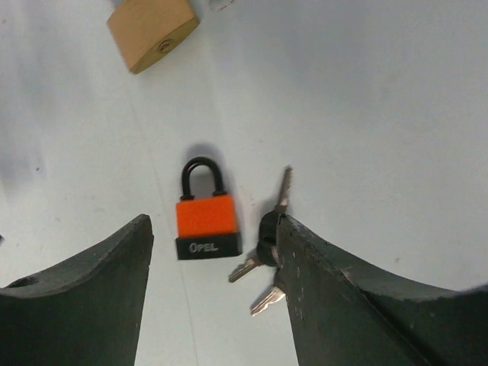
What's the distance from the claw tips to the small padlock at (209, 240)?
Approximately 77 mm

